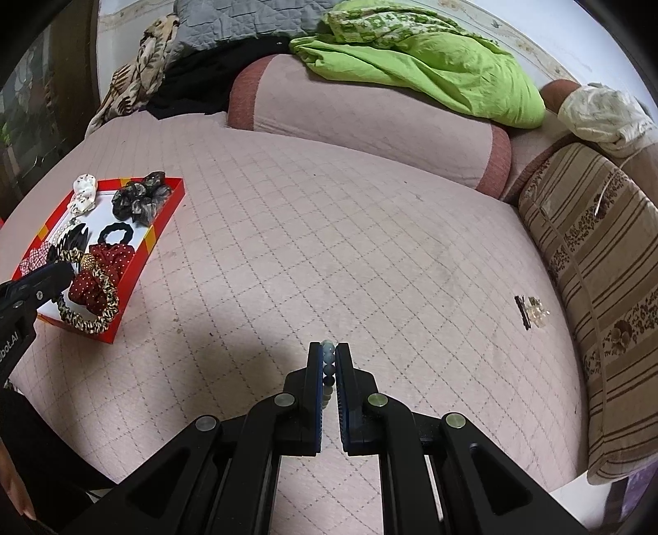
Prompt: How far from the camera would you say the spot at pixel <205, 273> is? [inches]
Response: I'd say 11 in.

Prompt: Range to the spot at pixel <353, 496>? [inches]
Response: It's about 6 in away.

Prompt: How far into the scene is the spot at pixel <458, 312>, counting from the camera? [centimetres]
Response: 30 cm from the camera.

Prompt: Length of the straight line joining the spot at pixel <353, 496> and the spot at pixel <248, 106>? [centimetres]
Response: Close to 76 cm.

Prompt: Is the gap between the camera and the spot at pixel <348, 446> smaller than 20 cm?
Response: Yes.

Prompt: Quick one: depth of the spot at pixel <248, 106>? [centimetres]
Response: I'd estimate 51 cm.

